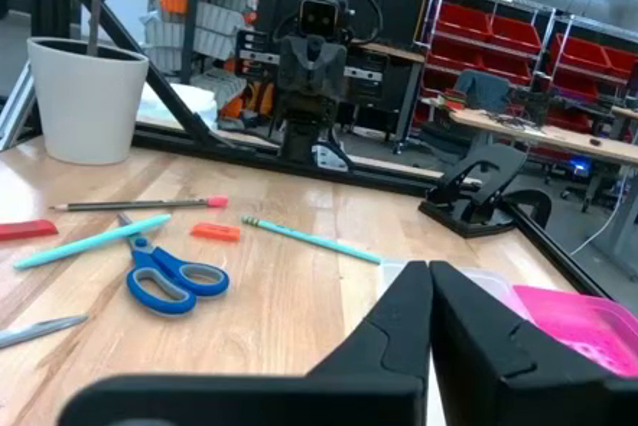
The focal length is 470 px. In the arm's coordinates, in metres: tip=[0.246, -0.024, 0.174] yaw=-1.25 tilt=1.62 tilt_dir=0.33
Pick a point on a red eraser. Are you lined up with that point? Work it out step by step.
Red eraser: at (39, 227)
Spot straight below the gripper: below the picture
Error right in the picture ≈ -0.290 m
Error up in the picture ≈ 0.295 m
Picture right, in the arm's axes = (cos(yaw), sin(yaw)) = (cos(-1.25), sin(-1.25)) = (0.315, -0.949)
Picture up, in the arm's axes = (-sin(yaw), cos(yaw)) = (0.949, 0.315)
Move = error right × picture right + error up × picture up = -0.290 × (0.315, -0.949) + 0.295 × (0.949, 0.315) = (0.189, 0.368) m
Target = tip + move = (0.246, -0.024) + (0.189, 0.368) = (0.435, 0.344) m
Length of the move = √(0.189² + 0.368²) = 0.414 m
Lined up (within 0.02 m)? 0.414 ≥ 0.02, so no
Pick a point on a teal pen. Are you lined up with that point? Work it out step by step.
Teal pen: at (97, 240)
Spot straight below the gripper: below the picture
Error right in the picture ≈ -0.235 m
Error up in the picture ≈ 0.292 m
Picture right, in the arm's axes = (cos(yaw), sin(yaw)) = (cos(-1.25), sin(-1.25)) = (0.315, -0.949)
Picture up, in the arm's axes = (-sin(yaw), cos(yaw)) = (0.949, 0.315)
Move = error right × picture right + error up × picture up = -0.235 × (0.315, -0.949) + 0.292 × (0.949, 0.315) = (0.203, 0.315) m
Target = tip + move = (0.246, -0.024) + (0.203, 0.315) = (0.449, 0.291) m
Length of the move = √(0.203² + 0.315²) = 0.375 m
Lined up (within 0.02 m)? 0.375 ≥ 0.02, so no
